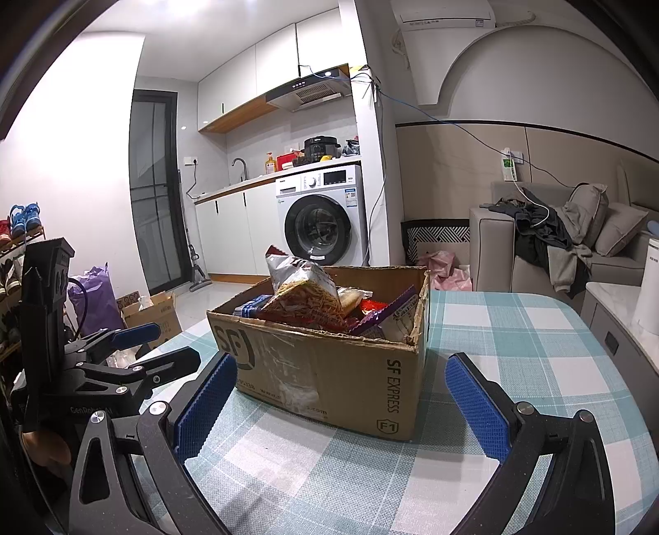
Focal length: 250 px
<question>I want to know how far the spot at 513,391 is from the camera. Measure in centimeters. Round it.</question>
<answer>The spot at 513,391 sits about 20 cm away.</answer>
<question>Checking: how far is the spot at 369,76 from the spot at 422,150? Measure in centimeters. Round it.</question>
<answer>It comes to 72 cm.</answer>
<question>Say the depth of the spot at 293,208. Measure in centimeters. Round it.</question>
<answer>The depth is 160 cm.</answer>
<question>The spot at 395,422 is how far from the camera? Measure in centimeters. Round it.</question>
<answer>Approximately 17 cm.</answer>
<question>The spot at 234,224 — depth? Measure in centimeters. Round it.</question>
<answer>About 203 cm from the camera.</answer>
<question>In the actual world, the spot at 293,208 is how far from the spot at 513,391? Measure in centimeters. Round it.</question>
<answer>Roughly 161 cm in a straight line.</answer>
